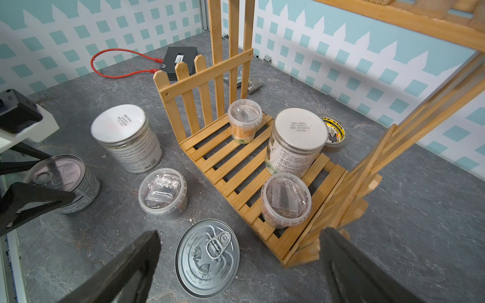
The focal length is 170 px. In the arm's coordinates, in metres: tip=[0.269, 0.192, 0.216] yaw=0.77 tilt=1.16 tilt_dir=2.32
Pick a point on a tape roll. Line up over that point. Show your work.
Tape roll: pixel (333, 130)
Spot straight below the gripper: (234, 270)
Offset right in the picture: about 0.243 m
Offset up in the picture: about 0.281 m
Picture right, in the arm's axes = (cos(yaw), sin(yaw)) = (cos(0.77), sin(0.77)) = (0.718, 0.696)
Picture up, in the arm's axes = (-sin(yaw), cos(yaw)) = (-0.696, 0.718)
Move = offset right * picture right + offset up * picture up = 0.243 * (0.718, 0.696) + 0.281 * (-0.696, 0.718) = (-0.021, 0.371) m
New position = tip + move = (0.269, 0.192) + (-0.021, 0.371) = (0.248, 0.563) m
Length of the move = sqrt((-0.021)^2 + 0.371^2) = 0.372 m
Lined up to begin with (within 0.02 m)? 0.372 >= 0.02, so no
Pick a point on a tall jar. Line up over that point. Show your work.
Tall jar: pixel (299, 139)
Spot straight below the gripper: (234, 270)
Offset right in the picture: about 0.094 m
Offset up in the picture: about 0.151 m
Picture right, in the arm's axes = (cos(yaw), sin(yaw)) = (cos(0.77), sin(0.77)) = (0.718, 0.696)
Picture up, in the arm's axes = (-sin(yaw), cos(yaw)) = (-0.696, 0.718)
Move = offset right * picture right + offset up * picture up = 0.094 * (0.718, 0.696) + 0.151 * (-0.696, 0.718) = (-0.038, 0.174) m
New position = tip + move = (0.269, 0.192) + (-0.038, 0.174) = (0.231, 0.366) m
Length of the move = sqrt((-0.038)^2 + 0.174^2) = 0.178 m
Lined up to begin with (within 0.02 m)? 0.178 >= 0.02, so no
